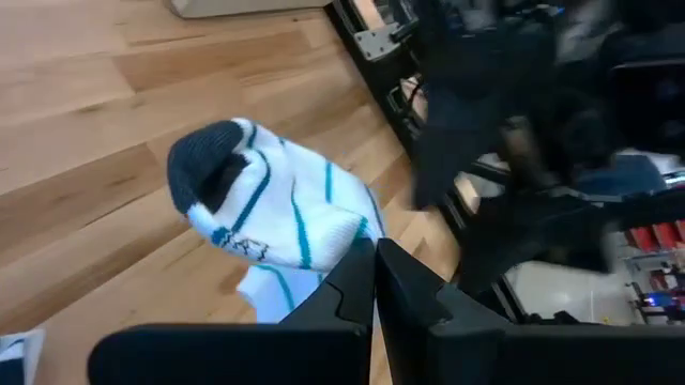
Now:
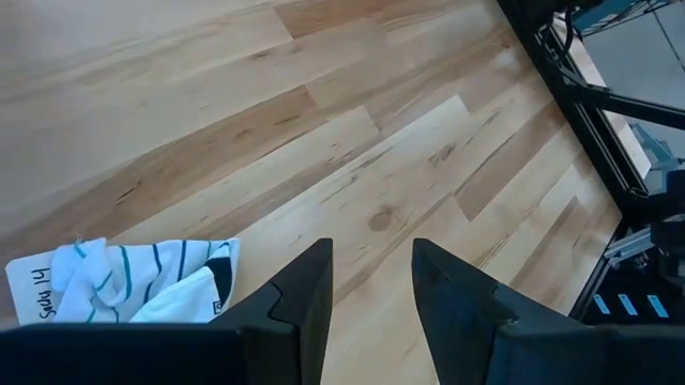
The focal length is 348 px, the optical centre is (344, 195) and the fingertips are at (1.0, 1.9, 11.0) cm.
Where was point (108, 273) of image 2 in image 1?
out of view
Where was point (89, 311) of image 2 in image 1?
out of view
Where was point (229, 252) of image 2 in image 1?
[23, 351]
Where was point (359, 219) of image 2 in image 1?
[208, 283]
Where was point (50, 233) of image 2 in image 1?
out of view
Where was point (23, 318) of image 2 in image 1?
out of view
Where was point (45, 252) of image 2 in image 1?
out of view
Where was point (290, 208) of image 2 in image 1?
[123, 279]
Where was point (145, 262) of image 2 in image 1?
out of view
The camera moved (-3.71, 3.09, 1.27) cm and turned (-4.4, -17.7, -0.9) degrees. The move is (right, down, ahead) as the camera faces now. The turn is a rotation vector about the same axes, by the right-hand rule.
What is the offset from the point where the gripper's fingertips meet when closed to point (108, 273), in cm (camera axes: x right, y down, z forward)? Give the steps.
Same point in image 1: out of view, so can't triangulate
Depth by eye ≈ 22.1 cm
Right of the camera ≈ -15.2 cm
Down from the camera ≈ 5.0 cm
From the fingertips = (right, down, depth) - fingertips = (-15.2, 5.0, 22.1) - (1.0, 1.9, 11.0) = (-16.2, 3.1, 11.1) cm
Is that point where the fingertips would close? no
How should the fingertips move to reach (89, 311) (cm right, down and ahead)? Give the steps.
Same point in image 1: out of view, so can't triangulate
Depth by eye ≈ 20.7 cm
Right of the camera ≈ -15.4 cm
Down from the camera ≈ 7.0 cm
From the fingertips = (right, down, depth) - fingertips = (-15.4, 7.0, 20.7) - (1.0, 1.9, 11.0) = (-16.4, 5.1, 9.7) cm
Is that point where the fingertips would close? no
